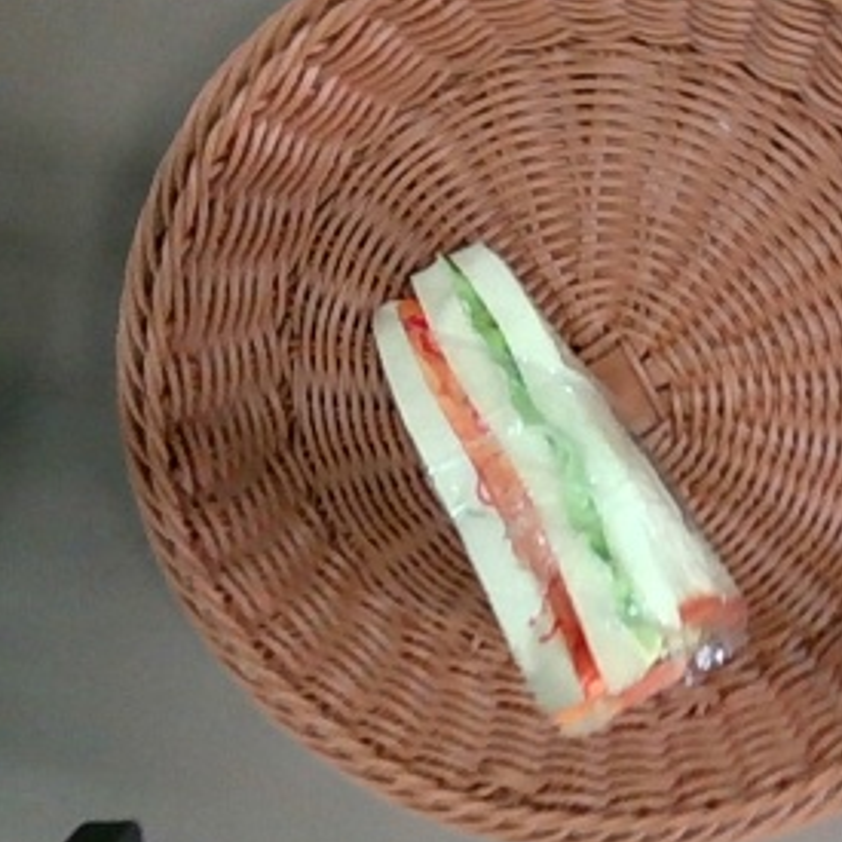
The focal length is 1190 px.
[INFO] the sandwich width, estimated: 0.054 m
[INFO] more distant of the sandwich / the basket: the basket
